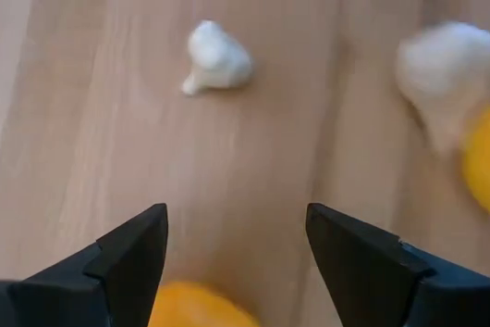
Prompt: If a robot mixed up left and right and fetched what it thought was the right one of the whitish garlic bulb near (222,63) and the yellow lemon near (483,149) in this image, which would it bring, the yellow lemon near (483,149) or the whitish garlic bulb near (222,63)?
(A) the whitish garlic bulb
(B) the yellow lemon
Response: A

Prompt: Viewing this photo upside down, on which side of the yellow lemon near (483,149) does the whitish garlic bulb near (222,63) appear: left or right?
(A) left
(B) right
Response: B

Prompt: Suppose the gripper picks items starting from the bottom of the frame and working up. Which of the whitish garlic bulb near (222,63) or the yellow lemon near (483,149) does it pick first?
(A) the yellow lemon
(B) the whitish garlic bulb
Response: A

